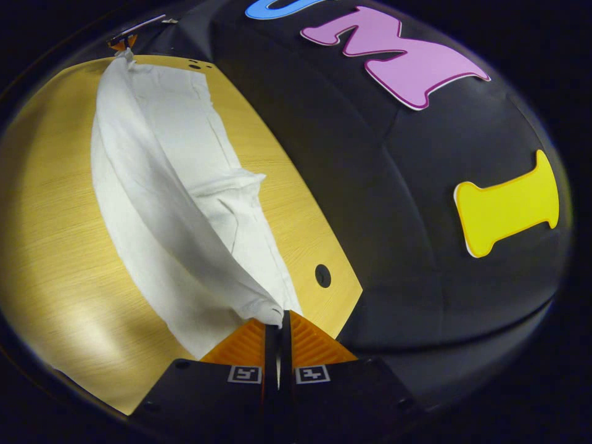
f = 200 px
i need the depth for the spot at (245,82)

About 47.6 cm.

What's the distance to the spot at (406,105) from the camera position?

Approximately 26.0 cm.

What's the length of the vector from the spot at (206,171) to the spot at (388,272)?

roughly 48.0 cm

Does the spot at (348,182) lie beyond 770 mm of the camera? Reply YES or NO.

NO

